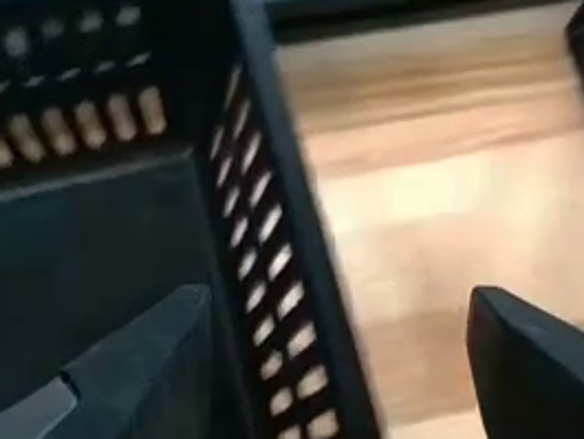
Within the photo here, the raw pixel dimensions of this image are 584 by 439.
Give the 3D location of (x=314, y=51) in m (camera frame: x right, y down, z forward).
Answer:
(0.005, -0.042, 0.178)

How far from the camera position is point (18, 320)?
157 millimetres

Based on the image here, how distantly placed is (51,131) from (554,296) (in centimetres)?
11.9

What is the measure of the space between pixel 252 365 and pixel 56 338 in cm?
4.4

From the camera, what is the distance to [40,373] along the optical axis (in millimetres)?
154

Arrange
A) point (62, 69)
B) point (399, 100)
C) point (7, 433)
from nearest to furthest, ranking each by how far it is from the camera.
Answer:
point (7, 433), point (62, 69), point (399, 100)

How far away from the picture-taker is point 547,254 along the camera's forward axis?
162 millimetres

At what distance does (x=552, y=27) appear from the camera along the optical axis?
182mm

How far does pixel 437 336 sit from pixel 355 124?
0.053 m

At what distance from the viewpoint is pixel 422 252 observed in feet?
0.529

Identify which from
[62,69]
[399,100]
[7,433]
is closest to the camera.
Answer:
[7,433]

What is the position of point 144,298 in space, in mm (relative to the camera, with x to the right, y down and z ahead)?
(-33, 18, 160)

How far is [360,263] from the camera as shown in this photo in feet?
0.526

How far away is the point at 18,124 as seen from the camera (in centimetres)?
15.7

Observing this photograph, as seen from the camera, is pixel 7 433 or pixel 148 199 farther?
pixel 148 199

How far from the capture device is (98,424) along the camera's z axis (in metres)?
0.064

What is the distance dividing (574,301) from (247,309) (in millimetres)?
72

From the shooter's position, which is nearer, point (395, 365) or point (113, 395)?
point (113, 395)

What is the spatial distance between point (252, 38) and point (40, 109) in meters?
0.056

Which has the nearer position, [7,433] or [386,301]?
[7,433]

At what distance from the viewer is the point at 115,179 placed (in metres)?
0.169

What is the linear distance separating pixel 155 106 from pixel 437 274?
0.244ft

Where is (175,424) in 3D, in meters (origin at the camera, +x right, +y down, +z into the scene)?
(-0.013, 0.023, 0.082)
